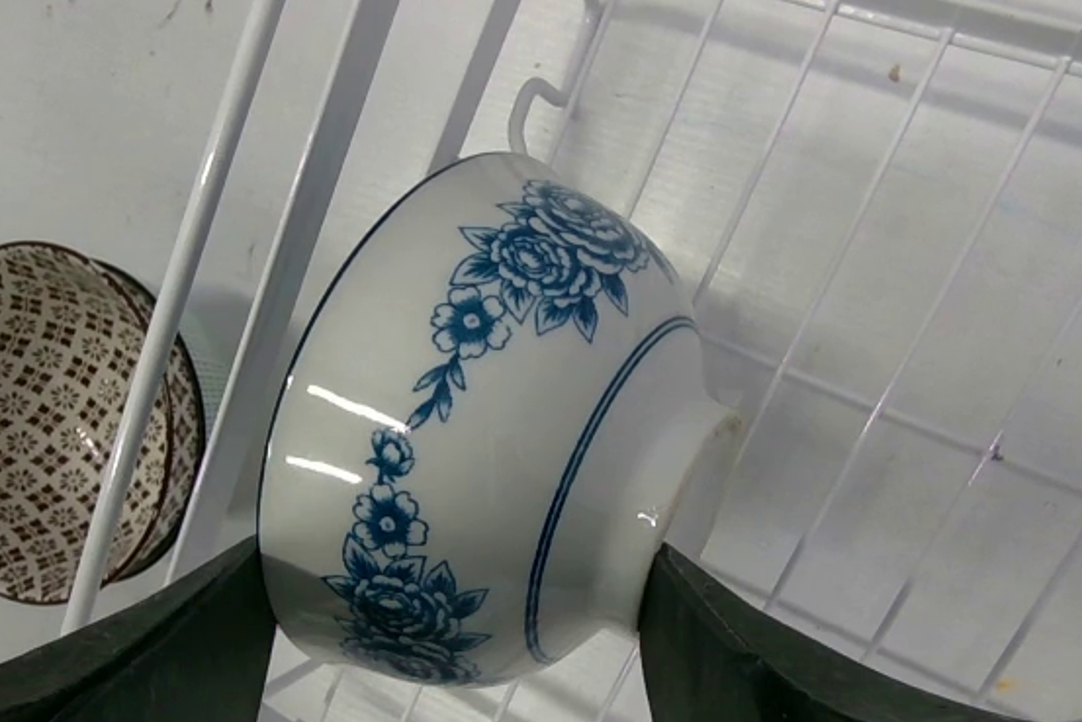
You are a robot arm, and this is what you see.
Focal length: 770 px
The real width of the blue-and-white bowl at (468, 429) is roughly 7 cm.
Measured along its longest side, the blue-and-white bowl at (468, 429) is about 9 cm.
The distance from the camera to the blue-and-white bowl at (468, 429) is 12 cm.
